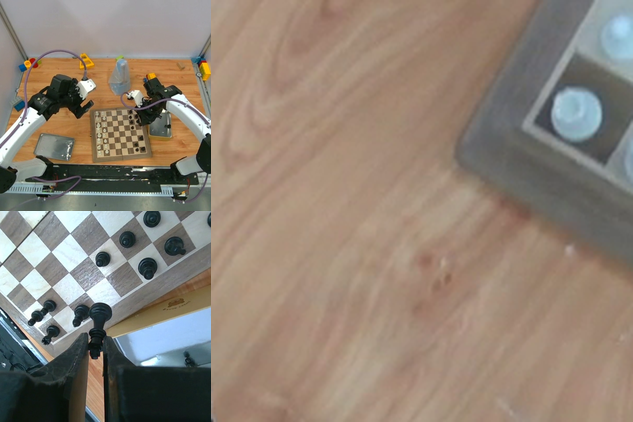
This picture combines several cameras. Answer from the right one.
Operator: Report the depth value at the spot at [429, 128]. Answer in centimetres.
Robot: 36.7 centimetres
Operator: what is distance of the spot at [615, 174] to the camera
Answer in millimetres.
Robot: 323 millimetres
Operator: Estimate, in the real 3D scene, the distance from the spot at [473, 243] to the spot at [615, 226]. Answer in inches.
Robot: 2.5 inches
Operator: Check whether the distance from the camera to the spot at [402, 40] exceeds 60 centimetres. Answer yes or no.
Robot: No
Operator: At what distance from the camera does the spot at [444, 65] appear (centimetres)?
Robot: 36.6 centimetres
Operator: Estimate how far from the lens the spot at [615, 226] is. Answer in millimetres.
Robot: 323 millimetres
